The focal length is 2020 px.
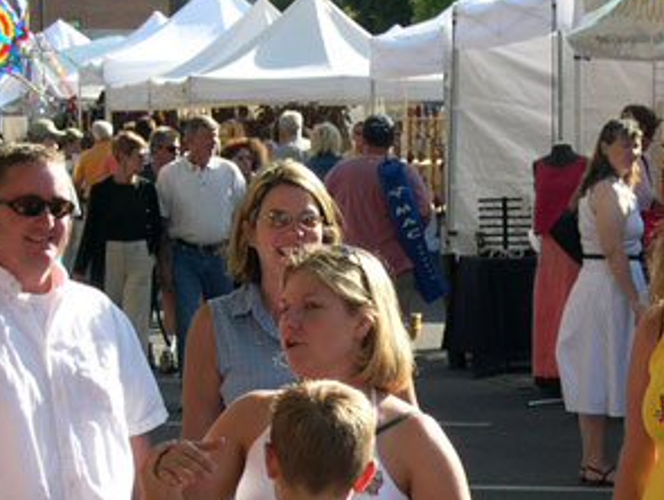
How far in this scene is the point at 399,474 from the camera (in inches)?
149

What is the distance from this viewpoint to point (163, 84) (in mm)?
25601

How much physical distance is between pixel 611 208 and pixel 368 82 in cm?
1342

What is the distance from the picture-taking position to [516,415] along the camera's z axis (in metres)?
13.7

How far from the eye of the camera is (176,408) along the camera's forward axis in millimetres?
14220

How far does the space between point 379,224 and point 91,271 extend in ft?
8.24

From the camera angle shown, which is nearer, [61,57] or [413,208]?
[413,208]

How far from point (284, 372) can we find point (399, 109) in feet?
88.9

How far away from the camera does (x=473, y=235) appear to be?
17253 millimetres

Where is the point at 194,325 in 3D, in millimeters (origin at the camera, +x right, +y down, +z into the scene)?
(-326, 179, 4800)

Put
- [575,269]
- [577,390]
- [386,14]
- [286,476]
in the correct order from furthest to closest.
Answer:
[386,14]
[575,269]
[577,390]
[286,476]

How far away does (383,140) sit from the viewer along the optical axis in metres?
13.6

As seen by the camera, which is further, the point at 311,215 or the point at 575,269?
the point at 575,269

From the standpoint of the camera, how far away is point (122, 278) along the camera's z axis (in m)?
14.7

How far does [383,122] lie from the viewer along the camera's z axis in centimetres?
1363

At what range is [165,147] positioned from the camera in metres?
16.9

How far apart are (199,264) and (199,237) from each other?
8.8 inches

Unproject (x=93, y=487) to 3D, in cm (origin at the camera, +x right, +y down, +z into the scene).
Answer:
(-49, 49, 413)

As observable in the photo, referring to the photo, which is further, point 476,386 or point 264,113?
point 264,113

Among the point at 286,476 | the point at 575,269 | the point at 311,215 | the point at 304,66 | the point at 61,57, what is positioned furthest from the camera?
the point at 61,57

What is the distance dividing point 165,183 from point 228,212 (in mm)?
516

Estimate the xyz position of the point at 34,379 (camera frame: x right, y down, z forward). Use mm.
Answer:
(-607, 265, 4126)

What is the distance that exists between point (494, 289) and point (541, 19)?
2.31 m
